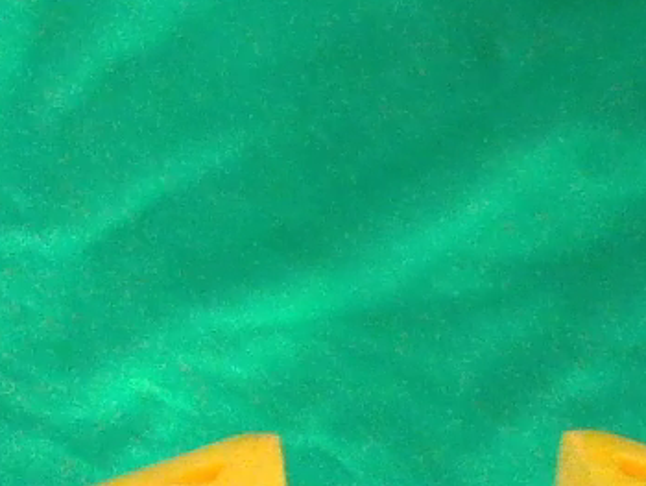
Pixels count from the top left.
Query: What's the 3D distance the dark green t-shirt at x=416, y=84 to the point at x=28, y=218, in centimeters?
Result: 12.7 centimeters.
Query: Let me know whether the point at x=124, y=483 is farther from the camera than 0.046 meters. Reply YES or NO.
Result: YES.
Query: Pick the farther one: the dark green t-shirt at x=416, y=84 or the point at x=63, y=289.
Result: The point at x=63, y=289.
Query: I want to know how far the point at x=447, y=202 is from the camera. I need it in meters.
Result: 0.137 meters.
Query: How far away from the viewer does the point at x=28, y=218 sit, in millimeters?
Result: 210 millimeters.
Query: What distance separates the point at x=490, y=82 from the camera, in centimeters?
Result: 12.4 centimeters.
